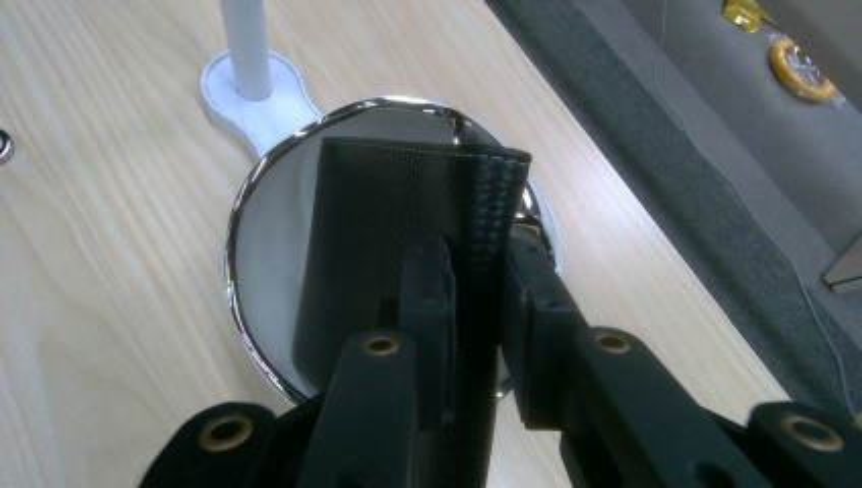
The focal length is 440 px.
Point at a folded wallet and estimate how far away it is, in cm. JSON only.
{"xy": [371, 212], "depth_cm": 13.5}
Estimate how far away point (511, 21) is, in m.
1.411
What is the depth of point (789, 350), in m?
1.227
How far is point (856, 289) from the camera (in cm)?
138.5
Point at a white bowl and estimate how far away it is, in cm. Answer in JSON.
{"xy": [267, 230], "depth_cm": 17.8}
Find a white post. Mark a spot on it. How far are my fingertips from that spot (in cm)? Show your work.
Where the fingertips would meet: at (465, 269), depth ≈ 11.2 cm
White post: at (244, 47), depth ≈ 23.1 cm
Forward = object depth − fingertip depth = 23.1 − 11.2 = 11.9 cm
Right of the fingertips ≈ -10.6 cm
Down from the fingertips ≈ -11.0 cm
Straight-line distance = √(forward² + right² + down²) = √(11.9² + (-10.6)² + (-11.0)²) = 19.4 cm
